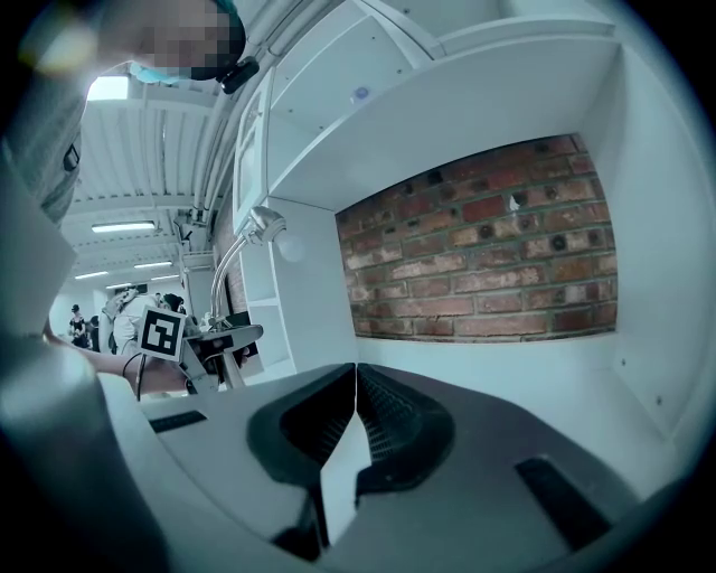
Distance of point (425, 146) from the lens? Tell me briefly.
About 26 centimeters from the camera.
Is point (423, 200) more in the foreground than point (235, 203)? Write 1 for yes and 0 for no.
1
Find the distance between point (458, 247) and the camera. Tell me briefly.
Roughly 39 centimeters.
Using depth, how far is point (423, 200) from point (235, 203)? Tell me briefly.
About 62 centimeters.
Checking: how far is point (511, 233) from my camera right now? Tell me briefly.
Its depth is about 30 centimeters.
